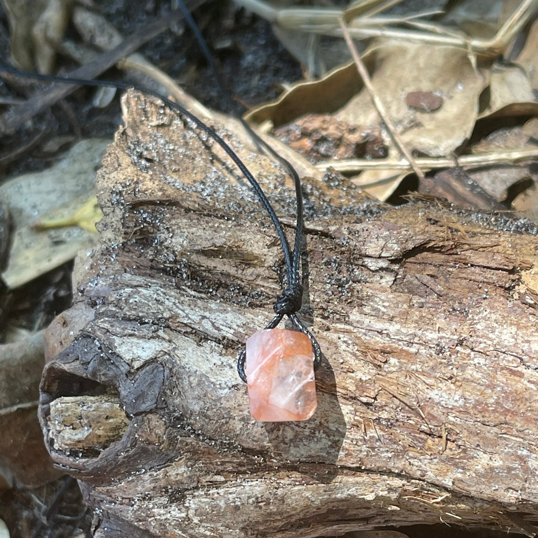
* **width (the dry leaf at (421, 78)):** 3 cm
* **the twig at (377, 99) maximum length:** 5 cm
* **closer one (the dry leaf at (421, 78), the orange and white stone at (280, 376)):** The orange and white stone
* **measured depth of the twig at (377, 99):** 21 cm
